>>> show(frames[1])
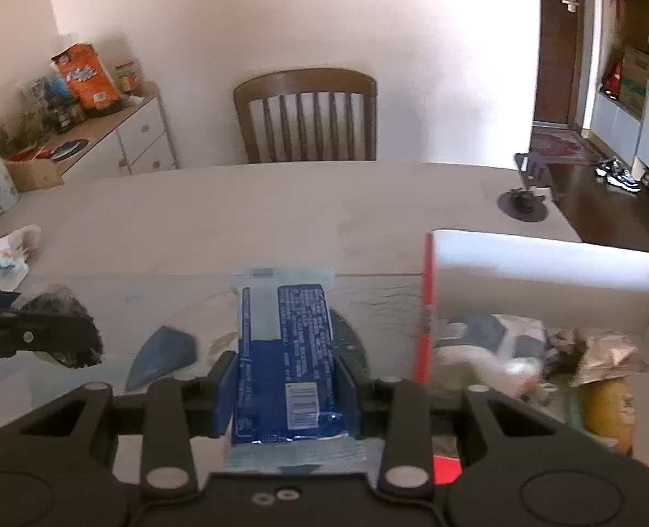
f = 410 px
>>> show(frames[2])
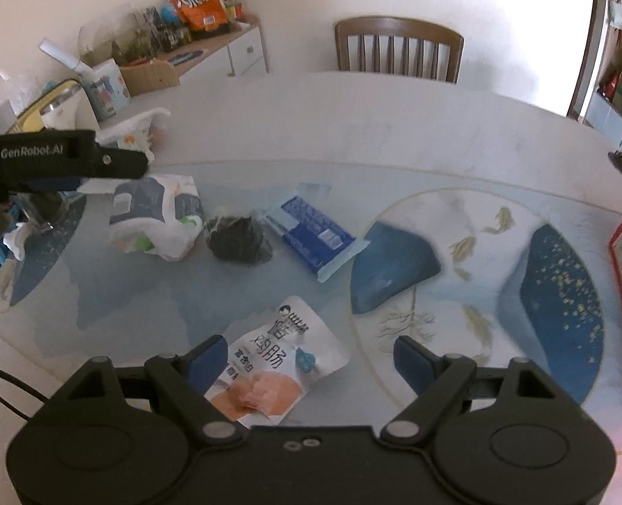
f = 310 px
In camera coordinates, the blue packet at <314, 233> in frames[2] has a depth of 25.2 centimeters.
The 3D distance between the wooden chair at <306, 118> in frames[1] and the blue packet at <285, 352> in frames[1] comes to 124.1 centimeters.
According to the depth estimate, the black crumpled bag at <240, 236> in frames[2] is 24.0 centimeters from the camera.
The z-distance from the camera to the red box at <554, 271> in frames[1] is 34.2 centimeters.
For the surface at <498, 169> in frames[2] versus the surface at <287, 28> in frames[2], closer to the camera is the surface at <498, 169> in frames[2].
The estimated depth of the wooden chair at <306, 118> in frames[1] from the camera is 127.5 centimeters.
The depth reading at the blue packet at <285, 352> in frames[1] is 14.2 centimeters.
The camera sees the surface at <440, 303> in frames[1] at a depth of 39.7 centimeters.
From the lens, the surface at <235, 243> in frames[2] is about 24.3 centimeters away.
